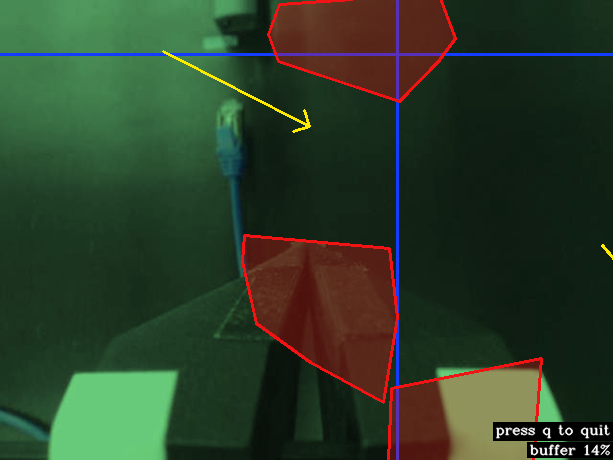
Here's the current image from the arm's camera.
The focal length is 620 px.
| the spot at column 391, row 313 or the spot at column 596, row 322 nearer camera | spot at column 391, row 313 |
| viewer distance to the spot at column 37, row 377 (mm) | 305 |
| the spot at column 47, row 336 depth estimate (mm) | 306 |
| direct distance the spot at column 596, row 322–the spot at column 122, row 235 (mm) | 233 |
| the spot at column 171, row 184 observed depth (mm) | 312 |
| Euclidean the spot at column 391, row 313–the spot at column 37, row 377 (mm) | 251 |
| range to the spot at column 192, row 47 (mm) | 321 |
